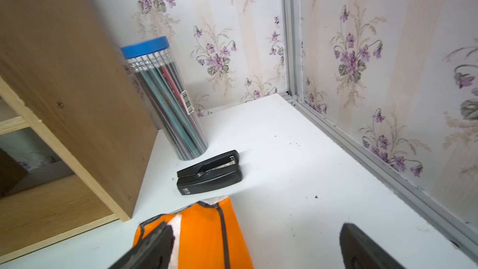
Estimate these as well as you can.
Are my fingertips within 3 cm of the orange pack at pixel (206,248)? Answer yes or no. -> no
